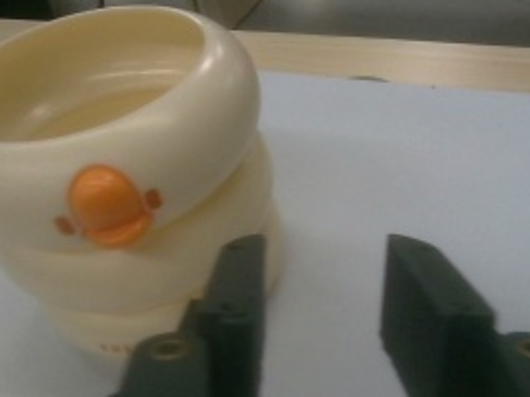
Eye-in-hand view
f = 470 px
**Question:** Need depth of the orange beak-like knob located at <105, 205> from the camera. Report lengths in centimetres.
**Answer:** ~11.7 centimetres

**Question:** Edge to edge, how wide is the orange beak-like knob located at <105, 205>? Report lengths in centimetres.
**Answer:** ~1.8 centimetres

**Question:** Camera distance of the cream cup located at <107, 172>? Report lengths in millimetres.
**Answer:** ~115 millimetres

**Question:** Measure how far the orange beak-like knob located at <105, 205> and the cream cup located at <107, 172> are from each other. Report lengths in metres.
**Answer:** ~0.008 metres

